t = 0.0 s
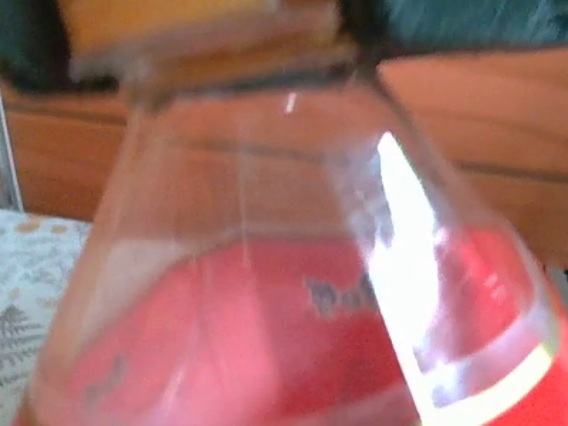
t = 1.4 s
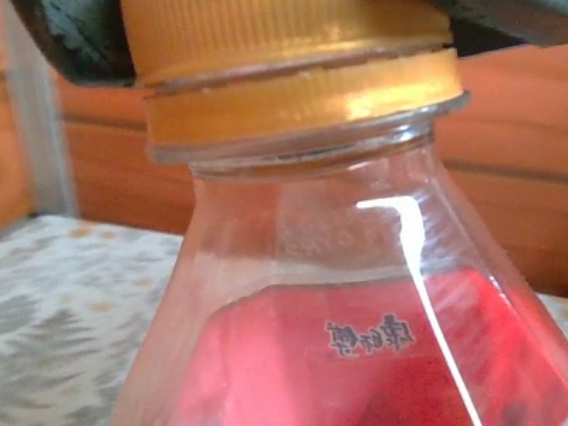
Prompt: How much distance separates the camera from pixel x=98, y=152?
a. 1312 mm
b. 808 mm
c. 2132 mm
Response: b

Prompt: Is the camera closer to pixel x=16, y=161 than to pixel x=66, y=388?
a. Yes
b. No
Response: b

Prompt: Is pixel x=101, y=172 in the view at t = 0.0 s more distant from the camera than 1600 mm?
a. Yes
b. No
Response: b

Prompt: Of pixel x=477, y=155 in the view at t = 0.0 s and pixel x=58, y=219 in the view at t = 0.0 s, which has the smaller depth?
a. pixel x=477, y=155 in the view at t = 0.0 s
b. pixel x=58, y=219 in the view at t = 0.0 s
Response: a

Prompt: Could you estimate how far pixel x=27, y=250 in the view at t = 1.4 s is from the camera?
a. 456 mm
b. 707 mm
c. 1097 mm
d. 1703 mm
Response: b

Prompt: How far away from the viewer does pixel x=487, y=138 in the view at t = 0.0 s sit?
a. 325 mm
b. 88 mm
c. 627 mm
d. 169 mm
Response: c

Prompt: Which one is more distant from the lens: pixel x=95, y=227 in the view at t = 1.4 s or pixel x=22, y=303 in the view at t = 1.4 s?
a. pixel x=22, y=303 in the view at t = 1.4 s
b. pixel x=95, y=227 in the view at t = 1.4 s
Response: b

